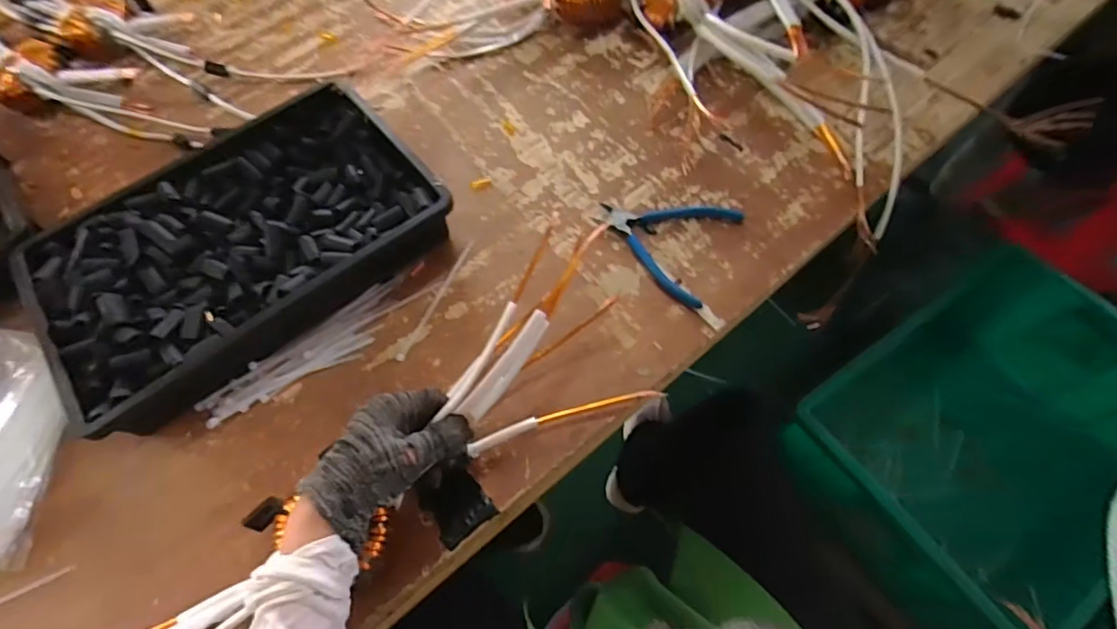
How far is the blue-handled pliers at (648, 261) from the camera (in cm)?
55.7
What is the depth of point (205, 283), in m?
0.521
